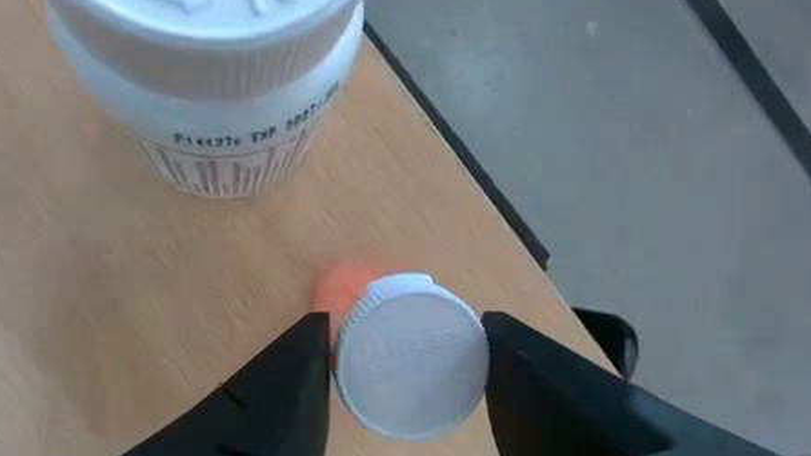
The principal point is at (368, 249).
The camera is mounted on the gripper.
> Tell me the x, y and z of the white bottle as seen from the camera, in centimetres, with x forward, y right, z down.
6.5, -1.7, -2.6
